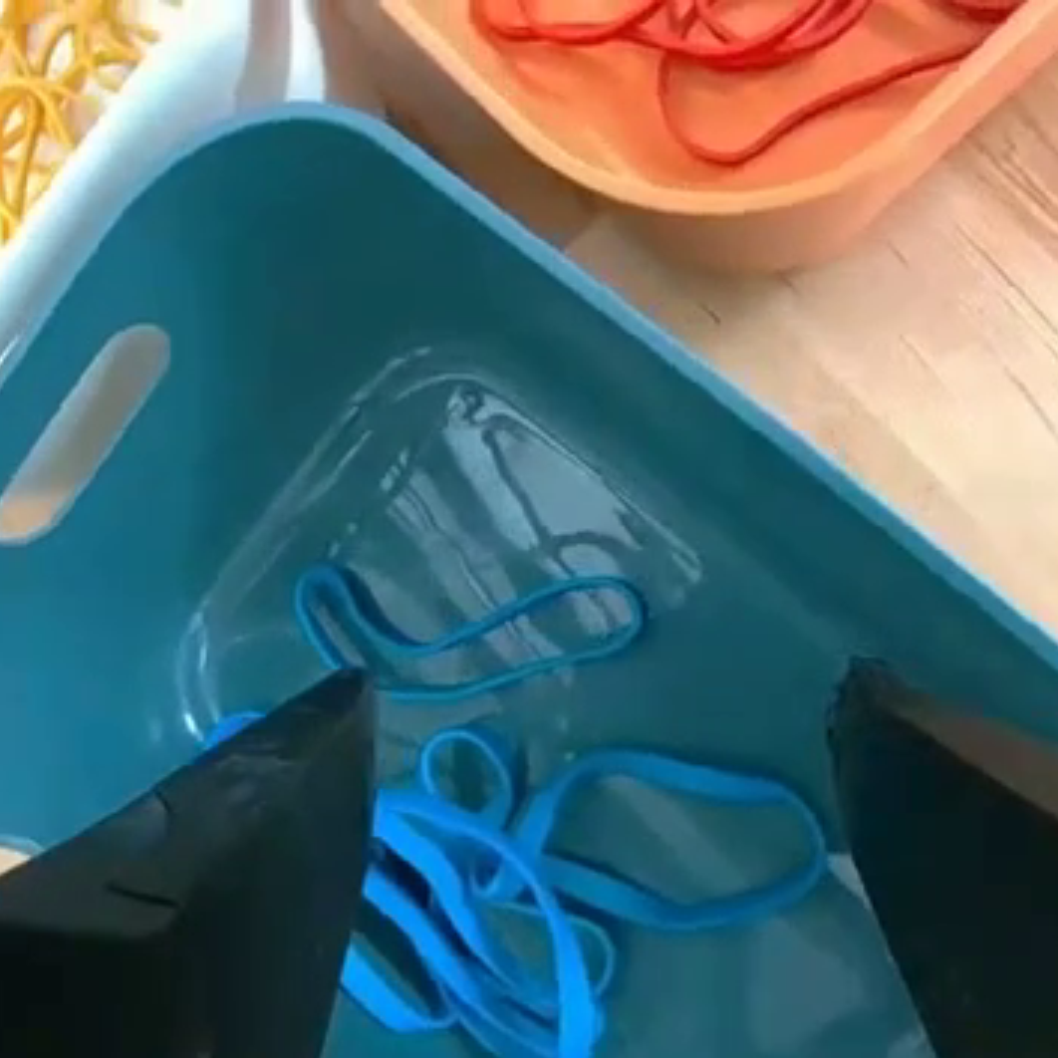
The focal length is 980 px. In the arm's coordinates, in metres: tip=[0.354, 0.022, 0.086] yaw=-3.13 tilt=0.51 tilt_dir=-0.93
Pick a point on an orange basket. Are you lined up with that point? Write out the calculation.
Orange basket: at (766, 213)
Where the gripper would land: (723, 651)
Gap right in the picture ≈ 0.015 m
Gap up in the picture ≈ 0.061 m
Picture right, in the arm's axes = (cos(yaw), sin(yaw)) = (cos(-3.13), sin(-3.13)) = (-1.000, -0.012)
Picture up, in the arm's axes = (-sin(yaw), cos(yaw)) = (0.012, -1.000)
Move = gap right × picture right + gap up × picture up = 0.015 × (-1.000, -0.012) + 0.061 × (0.012, -1.000) = (-0.014, -0.061) m
Goal = tip + move = (0.354, 0.022) + (-0.014, -0.061) = (0.340, -0.039) m
Distance to move = √((-0.014)² + (-0.061)²) = 0.063 m
Lined up (within 0.02 m)? 0.063 ≥ 0.02, so no
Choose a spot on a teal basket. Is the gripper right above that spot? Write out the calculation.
Teal basket: at (428, 419)
Where the gripper would land: (723, 651)
Gap right in the picture ≈ -0.062 m
Gap up in the picture ≈ 0.050 m
Picture right, in the arm's axes = (cos(yaw), sin(yaw)) = (cos(-3.13), sin(-3.13)) = (-1.000, -0.012)
Picture up, in the arm's axes = (-sin(yaw), cos(yaw)) = (0.012, -1.000)
Move = gap right × picture right + gap up × picture up = -0.062 × (-1.000, -0.012) + 0.050 × (0.012, -1.000) = (0.063, -0.049) m
Goal = tip + move = (0.354, 0.022) + (0.063, -0.049) = (0.417, -0.027) m
Distance to move = √(0.063² + (-0.049)²) = 0.080 m
Lined up (within 0.02 m)? 0.080 ≥ 0.02, so no
